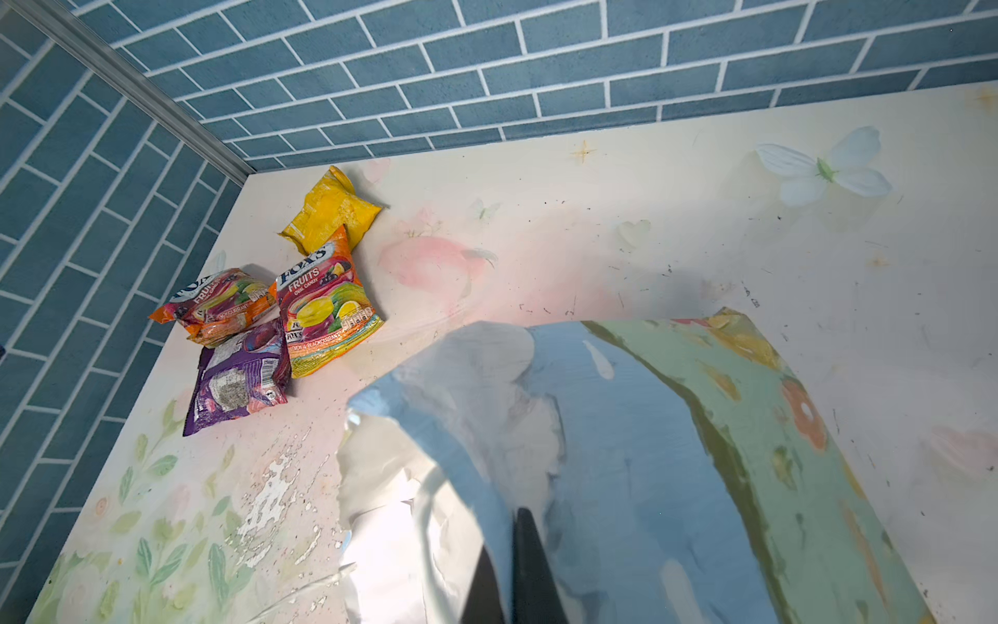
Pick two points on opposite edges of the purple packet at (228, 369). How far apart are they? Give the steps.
Actual size ≈ 9.6 cm
Edge pixels: (220, 344), (244, 415)
Size in pixels = √((244 - 220)² + (415 - 344)²) = 75 px
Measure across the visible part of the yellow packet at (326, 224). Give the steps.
Actual size ≈ 11.6 cm
Edge pixels: (302, 254), (354, 192)
Size in pixels = √((354 - 302)² + (254 - 192)²) = 81 px
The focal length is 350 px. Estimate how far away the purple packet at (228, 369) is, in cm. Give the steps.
Depth = focal length · actual size / size in pixels = 350 · 9.6 / 75 = 44.8 cm
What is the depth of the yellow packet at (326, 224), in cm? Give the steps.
Depth = focal length · actual size / size in pixels = 350 · 11.6 / 81 = 50.1 cm
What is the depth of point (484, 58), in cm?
43.3
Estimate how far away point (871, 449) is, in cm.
27.1
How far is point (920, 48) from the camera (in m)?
0.35
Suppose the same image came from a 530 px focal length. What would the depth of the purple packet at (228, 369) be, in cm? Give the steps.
Depth = focal length · actual size / size in pixels = 530 · 9.6 / 75 = 67.8 cm
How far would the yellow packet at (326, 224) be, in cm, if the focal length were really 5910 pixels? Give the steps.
Depth = focal length · actual size / size in pixels = 5910 · 11.6 / 81 = 846.4 cm
